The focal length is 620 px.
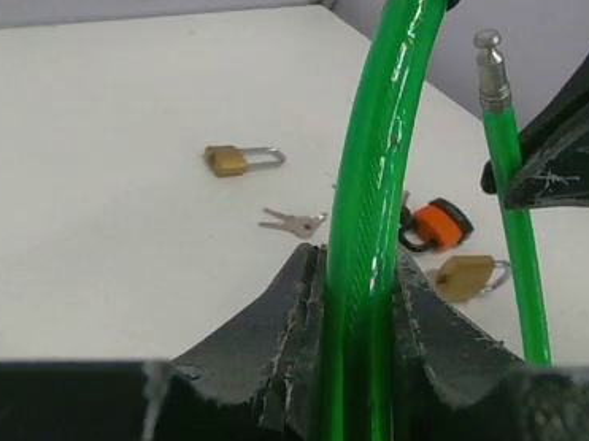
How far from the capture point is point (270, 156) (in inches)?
22.08

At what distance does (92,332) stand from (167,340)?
43 mm

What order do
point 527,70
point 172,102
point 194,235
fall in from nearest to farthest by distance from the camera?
point 194,235 → point 172,102 → point 527,70

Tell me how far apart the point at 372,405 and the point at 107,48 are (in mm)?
580

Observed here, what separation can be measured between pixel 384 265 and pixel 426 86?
723 mm

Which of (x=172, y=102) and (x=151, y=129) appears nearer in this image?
(x=151, y=129)

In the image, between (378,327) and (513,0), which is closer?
(378,327)

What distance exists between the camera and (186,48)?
0.665 metres

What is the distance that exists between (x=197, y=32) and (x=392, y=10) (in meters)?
0.612

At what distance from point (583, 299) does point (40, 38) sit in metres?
0.558

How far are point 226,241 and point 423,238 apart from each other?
0.587 ft

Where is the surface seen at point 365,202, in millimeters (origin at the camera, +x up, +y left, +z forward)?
(3, -13, 112)

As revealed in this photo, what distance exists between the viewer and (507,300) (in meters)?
0.522

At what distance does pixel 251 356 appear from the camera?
0.274 feet

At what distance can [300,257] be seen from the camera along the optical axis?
0.133 m

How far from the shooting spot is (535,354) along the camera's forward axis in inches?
10.70

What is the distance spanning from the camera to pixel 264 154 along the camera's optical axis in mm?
558

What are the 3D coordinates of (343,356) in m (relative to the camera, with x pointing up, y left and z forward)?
(-0.023, -0.009, 0.107)

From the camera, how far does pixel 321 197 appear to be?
1.794 ft

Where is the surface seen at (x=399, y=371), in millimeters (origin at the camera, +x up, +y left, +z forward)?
(-20, -14, 82)

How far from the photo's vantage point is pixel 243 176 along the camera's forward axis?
1.749 feet

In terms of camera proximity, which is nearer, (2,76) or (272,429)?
(272,429)

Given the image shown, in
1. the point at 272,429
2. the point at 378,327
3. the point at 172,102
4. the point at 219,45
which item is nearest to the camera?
the point at 272,429
